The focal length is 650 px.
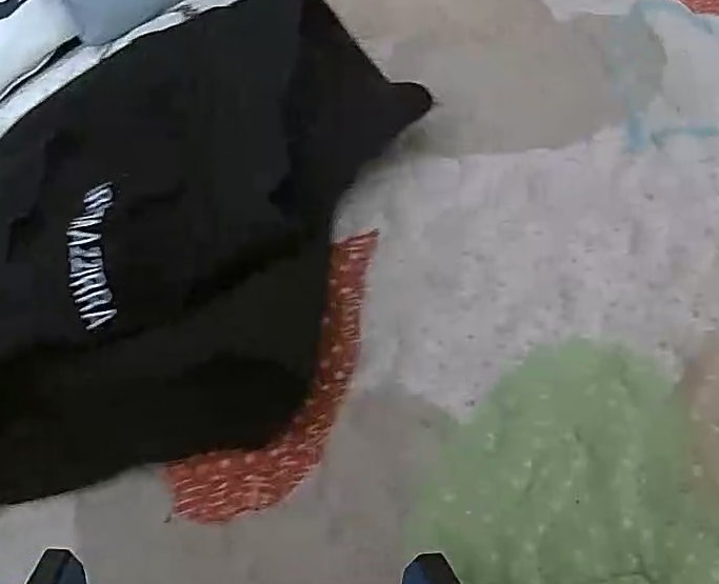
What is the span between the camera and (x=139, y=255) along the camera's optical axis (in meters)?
0.168

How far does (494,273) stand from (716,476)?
81 millimetres

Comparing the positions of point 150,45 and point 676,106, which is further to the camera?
point 150,45

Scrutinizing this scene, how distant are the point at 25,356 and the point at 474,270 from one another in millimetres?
127

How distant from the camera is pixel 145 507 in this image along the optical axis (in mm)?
163

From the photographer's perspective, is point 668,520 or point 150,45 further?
point 150,45

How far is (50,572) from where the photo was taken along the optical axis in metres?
0.092

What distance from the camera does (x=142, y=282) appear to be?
165 millimetres

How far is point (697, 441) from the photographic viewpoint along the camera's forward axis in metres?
0.120

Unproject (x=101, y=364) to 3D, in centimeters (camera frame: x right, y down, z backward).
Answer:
(-6.9, 1.9, -16.3)

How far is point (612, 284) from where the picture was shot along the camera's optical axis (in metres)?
0.156

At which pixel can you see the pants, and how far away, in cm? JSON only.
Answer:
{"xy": [147, 269], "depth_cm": 16.6}

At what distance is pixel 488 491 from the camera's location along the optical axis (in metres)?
0.133

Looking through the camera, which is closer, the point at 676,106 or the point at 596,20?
the point at 676,106

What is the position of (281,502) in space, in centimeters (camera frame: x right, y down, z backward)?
(-1.8, 5.1, -15.0)

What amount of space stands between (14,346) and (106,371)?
0.030 metres

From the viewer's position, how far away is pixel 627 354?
0.464 feet

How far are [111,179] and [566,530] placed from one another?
167mm
